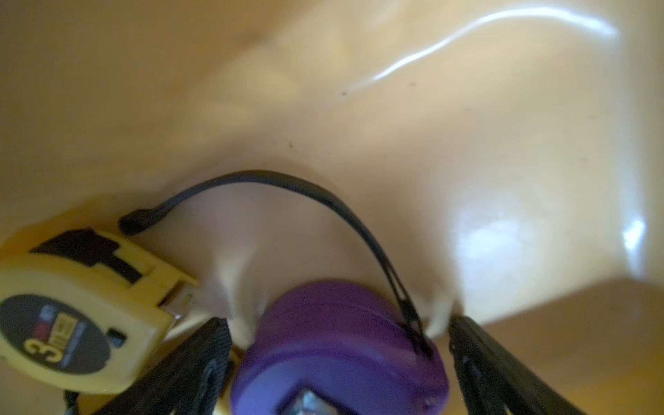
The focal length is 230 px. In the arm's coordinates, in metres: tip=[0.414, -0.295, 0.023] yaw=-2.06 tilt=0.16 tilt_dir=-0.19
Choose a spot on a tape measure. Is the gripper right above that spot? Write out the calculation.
Tape measure: pixel (71, 323)
Where the gripper would land: (333, 334)
Error right in the image ≈ -0.079 m
Error up in the image ≈ 0.023 m
Image right, in the arm's axes = (cos(yaw), sin(yaw)) = (cos(-2.06), sin(-2.06)) = (-0.470, -0.883)
Image up, in the arm's axes = (-sin(yaw), cos(yaw)) = (0.883, -0.470)
Move = error right × image right + error up × image up = -0.079 × (-0.470, -0.883) + 0.023 × (0.883, -0.470) = (0.057, 0.059) m
Goal = tip + move = (0.414, -0.295) + (0.057, 0.059) = (0.471, -0.236) m
Distance to move = √(0.057² + 0.059²) = 0.082 m
Lined up (within 0.02 m)? 0.082 ≥ 0.02, so no
